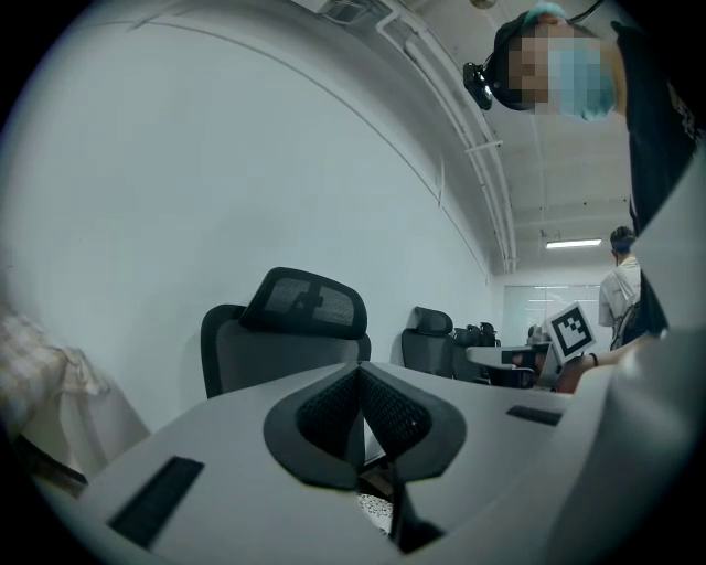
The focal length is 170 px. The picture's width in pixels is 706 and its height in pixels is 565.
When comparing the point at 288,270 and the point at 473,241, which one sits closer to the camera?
the point at 288,270

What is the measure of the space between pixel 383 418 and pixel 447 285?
1.514 meters

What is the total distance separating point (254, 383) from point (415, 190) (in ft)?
4.463

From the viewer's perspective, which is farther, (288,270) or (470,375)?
(470,375)

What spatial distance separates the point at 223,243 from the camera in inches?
15.64

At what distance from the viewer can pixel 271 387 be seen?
73 millimetres

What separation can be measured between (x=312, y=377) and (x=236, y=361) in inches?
15.11

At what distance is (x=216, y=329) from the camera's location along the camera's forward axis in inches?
12.74

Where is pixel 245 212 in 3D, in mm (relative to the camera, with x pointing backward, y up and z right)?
(-435, 212, -333)

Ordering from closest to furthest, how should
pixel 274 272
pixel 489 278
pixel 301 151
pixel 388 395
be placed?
pixel 388 395 → pixel 274 272 → pixel 301 151 → pixel 489 278

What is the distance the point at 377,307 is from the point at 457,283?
3.954 feet

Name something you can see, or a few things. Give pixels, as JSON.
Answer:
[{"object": "cushion", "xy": [376, 511]}]

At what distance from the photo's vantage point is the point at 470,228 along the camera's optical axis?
2.008 meters

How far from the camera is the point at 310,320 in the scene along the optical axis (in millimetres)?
461

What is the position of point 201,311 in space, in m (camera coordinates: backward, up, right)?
(-0.354, -0.081, -0.414)

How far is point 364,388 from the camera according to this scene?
9.5 cm

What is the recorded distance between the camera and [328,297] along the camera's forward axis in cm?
48.9

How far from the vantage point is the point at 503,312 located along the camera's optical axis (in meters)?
3.213
